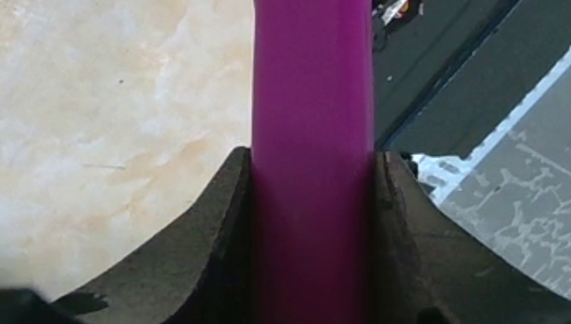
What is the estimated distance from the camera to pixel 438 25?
349 millimetres

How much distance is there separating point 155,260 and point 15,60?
23.4 cm

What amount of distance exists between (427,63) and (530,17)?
0.06 metres

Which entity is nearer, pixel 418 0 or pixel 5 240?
pixel 418 0

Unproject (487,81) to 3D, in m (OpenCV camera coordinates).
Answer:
(0.110, -0.044, 0.379)

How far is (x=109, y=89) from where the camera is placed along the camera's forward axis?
320 mm

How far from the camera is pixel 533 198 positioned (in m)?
0.46

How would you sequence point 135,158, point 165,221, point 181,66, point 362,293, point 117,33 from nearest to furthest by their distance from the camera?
point 362,293 < point 117,33 < point 181,66 < point 135,158 < point 165,221

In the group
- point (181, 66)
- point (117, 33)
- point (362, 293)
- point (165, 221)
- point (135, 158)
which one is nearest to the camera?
point (362, 293)

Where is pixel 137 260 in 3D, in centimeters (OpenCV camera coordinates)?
(-1.8, 1.2, 9.2)

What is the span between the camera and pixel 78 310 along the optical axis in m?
0.07

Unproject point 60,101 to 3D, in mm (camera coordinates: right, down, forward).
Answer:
(-99, -27, 316)

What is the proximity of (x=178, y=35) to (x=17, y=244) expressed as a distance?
0.14 meters

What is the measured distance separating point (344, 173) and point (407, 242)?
0.03 metres

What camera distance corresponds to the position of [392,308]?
104mm

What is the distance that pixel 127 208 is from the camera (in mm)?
368

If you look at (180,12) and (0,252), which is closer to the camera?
(180,12)

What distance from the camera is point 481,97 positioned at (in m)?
0.39

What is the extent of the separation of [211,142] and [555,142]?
8.39 inches

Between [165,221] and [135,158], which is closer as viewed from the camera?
[135,158]

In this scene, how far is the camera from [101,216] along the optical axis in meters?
0.37

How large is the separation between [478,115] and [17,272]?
0.26 meters

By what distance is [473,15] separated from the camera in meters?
0.35
